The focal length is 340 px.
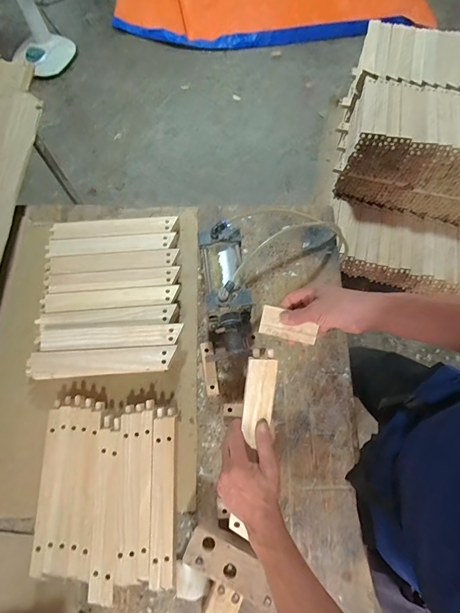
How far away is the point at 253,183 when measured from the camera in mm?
1687

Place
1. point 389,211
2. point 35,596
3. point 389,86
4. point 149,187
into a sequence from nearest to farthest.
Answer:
point 35,596
point 389,86
point 389,211
point 149,187

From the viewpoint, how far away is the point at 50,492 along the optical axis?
610mm

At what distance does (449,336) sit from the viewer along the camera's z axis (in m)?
0.426

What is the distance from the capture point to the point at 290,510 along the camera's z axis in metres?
0.639

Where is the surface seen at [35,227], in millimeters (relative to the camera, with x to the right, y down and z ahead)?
(-469, -191, 821)

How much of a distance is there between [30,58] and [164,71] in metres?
0.701

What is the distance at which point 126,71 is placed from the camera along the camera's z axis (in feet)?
6.025

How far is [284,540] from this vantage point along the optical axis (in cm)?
44.8

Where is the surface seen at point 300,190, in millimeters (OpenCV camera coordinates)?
(357, -589, 1732)

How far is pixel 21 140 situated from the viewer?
85.4 centimetres

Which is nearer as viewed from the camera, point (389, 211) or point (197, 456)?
point (197, 456)

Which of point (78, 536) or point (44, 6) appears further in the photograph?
point (44, 6)

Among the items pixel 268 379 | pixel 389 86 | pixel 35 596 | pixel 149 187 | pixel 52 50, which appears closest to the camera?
pixel 268 379

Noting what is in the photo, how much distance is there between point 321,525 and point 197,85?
1.993 meters

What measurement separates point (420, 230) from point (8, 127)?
1415mm

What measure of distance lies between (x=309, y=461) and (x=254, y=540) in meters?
0.243

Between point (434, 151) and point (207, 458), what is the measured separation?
1198 mm

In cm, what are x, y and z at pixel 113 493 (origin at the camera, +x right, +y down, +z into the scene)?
(-20.8, 33.3, 60.6)

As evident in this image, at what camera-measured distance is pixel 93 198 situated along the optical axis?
5.358ft

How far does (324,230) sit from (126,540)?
0.753 meters

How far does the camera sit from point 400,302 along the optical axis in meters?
0.434
